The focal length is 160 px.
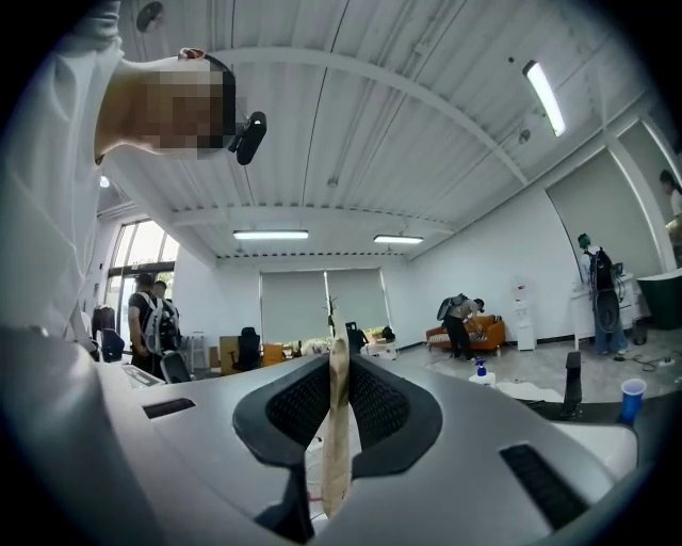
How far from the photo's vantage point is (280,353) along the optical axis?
2.804 metres

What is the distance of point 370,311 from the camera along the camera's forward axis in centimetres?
452.3

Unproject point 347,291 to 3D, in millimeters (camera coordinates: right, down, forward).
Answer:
(150, 494, 4491)

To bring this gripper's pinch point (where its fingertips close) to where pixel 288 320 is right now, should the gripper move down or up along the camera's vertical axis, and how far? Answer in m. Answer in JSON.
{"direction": "down", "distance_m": 1.100}

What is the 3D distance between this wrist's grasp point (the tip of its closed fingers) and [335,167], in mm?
2130

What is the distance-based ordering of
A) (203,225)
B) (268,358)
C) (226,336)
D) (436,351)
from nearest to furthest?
(203,225) < (268,358) < (226,336) < (436,351)

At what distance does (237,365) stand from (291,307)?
1.811 metres

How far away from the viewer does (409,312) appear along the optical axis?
469.2 centimetres

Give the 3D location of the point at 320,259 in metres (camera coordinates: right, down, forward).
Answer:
(-0.615, -0.397, 4.390)

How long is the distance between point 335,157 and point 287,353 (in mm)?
3753

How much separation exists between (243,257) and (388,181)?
3.763 meters

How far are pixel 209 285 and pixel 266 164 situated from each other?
3.441m

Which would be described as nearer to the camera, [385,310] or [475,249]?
[475,249]

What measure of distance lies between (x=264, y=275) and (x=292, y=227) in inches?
68.70

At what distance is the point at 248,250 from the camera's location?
341.8cm

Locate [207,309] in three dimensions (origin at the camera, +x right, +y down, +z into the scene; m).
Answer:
(-3.303, 0.872, 3.215)

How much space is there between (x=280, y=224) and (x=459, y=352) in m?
4.186

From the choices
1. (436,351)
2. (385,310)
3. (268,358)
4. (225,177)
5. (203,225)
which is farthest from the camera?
(385,310)

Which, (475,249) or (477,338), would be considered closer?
(477,338)

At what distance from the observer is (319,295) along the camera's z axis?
4214mm

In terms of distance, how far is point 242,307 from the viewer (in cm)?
351.6

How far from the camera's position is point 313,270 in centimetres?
432.0

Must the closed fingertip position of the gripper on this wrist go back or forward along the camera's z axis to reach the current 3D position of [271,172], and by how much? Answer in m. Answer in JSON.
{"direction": "forward", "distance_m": 1.548}

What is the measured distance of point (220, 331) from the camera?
318.9 centimetres

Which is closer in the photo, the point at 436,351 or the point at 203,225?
the point at 203,225

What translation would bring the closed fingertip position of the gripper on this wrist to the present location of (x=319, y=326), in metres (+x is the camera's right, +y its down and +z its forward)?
(-0.593, 1.299, 3.888)

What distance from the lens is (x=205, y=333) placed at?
3.047 m
